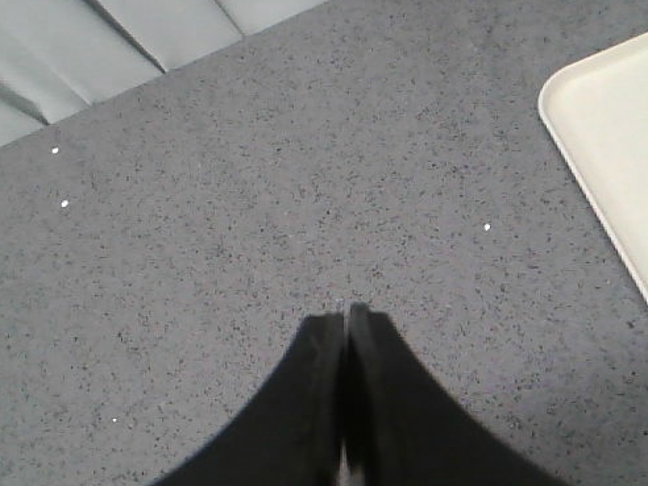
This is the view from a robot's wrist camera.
(1) Which has the lower depth value, point x=560, y=476 or point x=456, y=266? Answer in a sentence.
Solution: Pretty sure it's point x=560, y=476.
(2) What distance is there between point x=459, y=480 and point x=224, y=224? Answer in a sentence.
Solution: It's about 47.0 cm.
(3) the camera and point x=15, y=485 more than 98 cm apart? (yes/no)
Solution: No
(4) Find the distance between point x=459, y=480 and the camera. Answer in a sentence.
Solution: It's roughly 6.6 cm from the lens.
